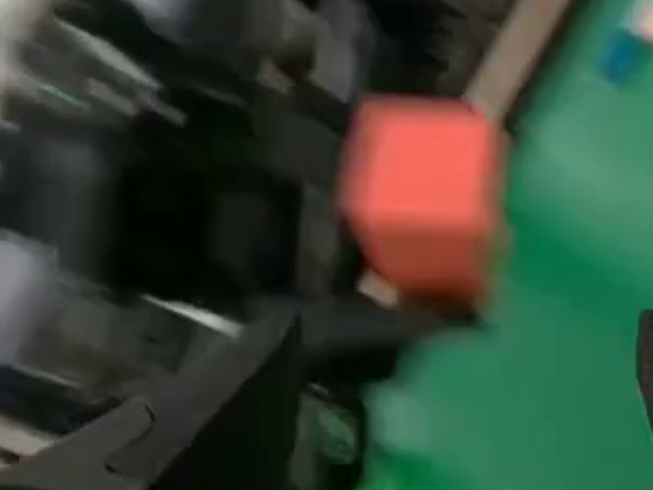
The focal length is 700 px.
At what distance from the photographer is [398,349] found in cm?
23.3

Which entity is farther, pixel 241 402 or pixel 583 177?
pixel 583 177

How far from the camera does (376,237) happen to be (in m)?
0.161

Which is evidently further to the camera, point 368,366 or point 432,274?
point 368,366

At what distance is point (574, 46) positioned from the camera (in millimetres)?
617

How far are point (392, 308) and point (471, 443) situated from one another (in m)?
0.331

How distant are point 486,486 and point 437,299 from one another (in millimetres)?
300

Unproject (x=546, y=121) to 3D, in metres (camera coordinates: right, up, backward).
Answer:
(0.199, 0.111, -0.603)

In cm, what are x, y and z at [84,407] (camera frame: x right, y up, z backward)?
(-22.7, -15.4, -69.2)

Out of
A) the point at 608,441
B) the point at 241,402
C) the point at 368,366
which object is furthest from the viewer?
the point at 608,441

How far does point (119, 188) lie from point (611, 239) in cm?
32.6

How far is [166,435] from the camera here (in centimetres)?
6.8

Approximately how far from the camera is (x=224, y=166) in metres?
0.250

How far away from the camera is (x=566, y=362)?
0.421m

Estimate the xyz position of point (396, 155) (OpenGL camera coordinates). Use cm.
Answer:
(1.6, 2.0, -15.7)

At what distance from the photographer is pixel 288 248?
0.793 feet

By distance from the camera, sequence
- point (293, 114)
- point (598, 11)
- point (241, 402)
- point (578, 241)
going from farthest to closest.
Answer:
point (598, 11), point (578, 241), point (293, 114), point (241, 402)

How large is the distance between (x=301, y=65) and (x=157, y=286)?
90 mm

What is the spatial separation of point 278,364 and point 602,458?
0.318m

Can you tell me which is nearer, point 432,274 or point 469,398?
point 432,274

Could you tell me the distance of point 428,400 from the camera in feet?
1.915

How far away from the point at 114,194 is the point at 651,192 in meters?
0.328

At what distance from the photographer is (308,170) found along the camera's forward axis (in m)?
0.220
